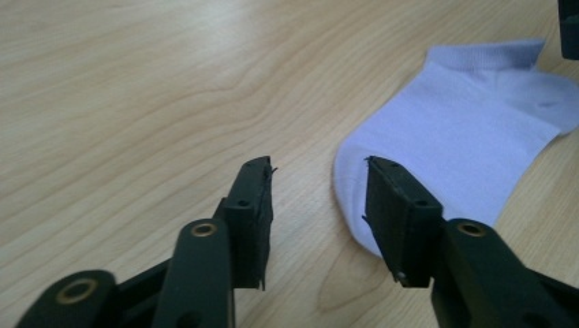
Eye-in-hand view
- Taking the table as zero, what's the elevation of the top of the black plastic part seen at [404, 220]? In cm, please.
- Its top is 5.7 cm up.
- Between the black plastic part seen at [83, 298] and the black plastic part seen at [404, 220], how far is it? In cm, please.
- ~8.4 cm
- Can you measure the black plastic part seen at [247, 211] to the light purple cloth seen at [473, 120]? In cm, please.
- Roughly 15.9 cm in a straight line.
